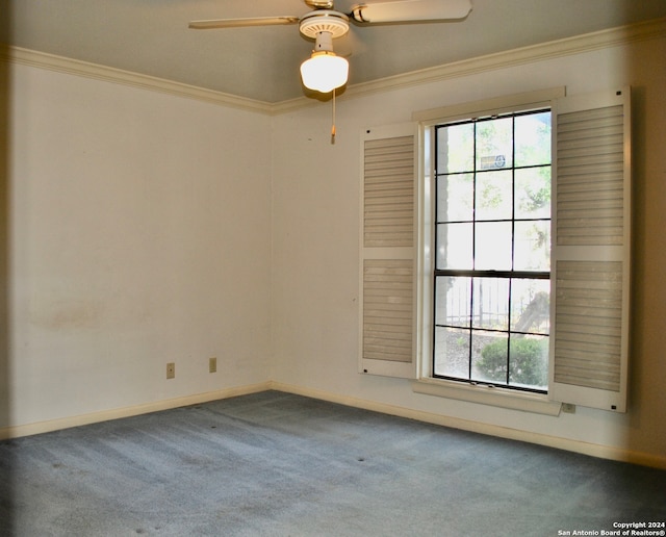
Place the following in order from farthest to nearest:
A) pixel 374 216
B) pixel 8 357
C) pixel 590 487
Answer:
pixel 374 216, pixel 8 357, pixel 590 487

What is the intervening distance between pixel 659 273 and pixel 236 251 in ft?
10.3

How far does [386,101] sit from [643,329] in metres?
2.36

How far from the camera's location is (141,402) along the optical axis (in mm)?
4234

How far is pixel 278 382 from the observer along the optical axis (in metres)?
5.07

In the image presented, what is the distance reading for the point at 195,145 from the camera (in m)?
4.54

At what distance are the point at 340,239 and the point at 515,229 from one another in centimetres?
143

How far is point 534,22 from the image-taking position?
126 inches

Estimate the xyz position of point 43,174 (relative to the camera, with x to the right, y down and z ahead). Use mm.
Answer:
(-1906, -619, 3744)

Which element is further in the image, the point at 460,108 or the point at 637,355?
the point at 460,108

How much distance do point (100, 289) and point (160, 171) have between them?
100 cm

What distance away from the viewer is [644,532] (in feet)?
7.91

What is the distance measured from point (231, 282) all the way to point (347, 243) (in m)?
1.05

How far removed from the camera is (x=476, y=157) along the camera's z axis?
3.91m

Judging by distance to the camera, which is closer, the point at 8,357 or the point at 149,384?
the point at 8,357

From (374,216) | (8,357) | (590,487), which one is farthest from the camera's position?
(374,216)

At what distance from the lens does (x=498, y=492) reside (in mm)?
2836

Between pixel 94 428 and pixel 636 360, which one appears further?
pixel 94 428

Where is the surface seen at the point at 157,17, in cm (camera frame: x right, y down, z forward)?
(-97, -139, 315)

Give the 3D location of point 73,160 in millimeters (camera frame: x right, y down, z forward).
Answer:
(-1770, -734, 3881)

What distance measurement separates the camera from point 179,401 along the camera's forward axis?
445cm

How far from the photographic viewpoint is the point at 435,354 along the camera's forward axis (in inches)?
161

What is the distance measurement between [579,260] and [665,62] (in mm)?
1167
